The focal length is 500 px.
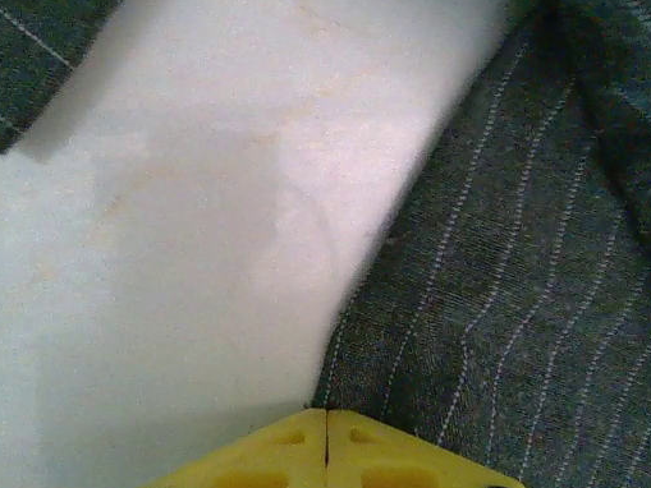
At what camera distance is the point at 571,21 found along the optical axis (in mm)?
88

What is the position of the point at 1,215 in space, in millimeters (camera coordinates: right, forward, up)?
(-49, 76, 4)

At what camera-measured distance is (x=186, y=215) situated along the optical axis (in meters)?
0.08

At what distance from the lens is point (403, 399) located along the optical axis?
93 millimetres

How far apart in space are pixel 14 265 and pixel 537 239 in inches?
3.65

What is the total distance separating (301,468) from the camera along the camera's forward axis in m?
0.07

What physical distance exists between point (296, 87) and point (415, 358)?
5.3cm

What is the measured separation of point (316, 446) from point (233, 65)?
62 mm

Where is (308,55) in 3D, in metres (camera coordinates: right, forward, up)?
(-0.003, 0.085, 0.032)

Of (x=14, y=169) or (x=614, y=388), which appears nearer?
(x=14, y=169)

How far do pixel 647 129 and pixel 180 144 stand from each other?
8.3 cm

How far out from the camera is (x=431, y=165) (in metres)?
0.09

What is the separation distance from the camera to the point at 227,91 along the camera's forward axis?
0.08 meters

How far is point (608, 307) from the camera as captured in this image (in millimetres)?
106

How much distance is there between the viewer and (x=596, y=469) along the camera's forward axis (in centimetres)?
10.9

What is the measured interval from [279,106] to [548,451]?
0.09 m

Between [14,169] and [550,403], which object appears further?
[550,403]

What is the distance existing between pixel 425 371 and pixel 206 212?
4.9 cm

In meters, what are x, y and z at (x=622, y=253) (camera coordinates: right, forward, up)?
(0.062, 0.106, -0.002)

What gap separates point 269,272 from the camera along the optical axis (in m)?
0.09

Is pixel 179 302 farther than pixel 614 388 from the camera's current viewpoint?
No
